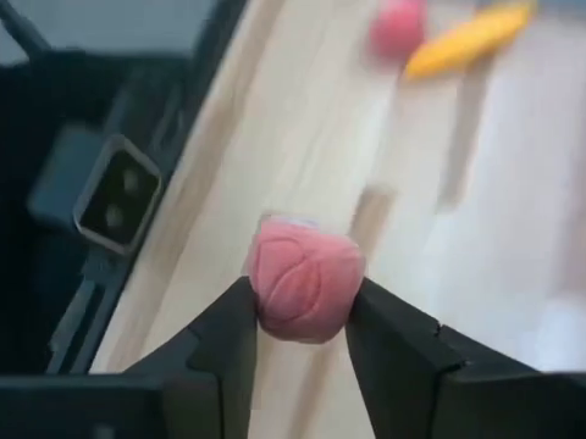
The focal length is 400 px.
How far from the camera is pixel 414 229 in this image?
187 mm

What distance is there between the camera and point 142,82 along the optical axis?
187mm

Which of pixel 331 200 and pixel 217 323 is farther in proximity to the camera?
pixel 331 200

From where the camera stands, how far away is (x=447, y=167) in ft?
0.637

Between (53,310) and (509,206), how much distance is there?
0.237 meters

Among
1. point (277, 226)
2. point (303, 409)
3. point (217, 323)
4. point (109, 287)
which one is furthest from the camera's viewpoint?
point (109, 287)

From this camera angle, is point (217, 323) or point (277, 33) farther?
point (277, 33)

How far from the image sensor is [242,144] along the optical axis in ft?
0.689

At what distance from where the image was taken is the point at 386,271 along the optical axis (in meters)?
0.182

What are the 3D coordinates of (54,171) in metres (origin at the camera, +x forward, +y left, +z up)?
(0.153, 0.097, 0.020)

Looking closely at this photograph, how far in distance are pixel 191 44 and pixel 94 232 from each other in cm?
13.4

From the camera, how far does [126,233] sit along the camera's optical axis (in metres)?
0.178

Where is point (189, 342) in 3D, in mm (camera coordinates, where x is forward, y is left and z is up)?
(66, 18, -21)

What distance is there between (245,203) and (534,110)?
14.6 centimetres

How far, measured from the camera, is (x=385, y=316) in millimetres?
80

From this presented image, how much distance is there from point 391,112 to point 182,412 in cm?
19.1

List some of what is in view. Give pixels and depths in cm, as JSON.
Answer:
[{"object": "small pink fruit", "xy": [304, 281], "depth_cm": 8.9}]

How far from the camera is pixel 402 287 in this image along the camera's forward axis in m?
0.180
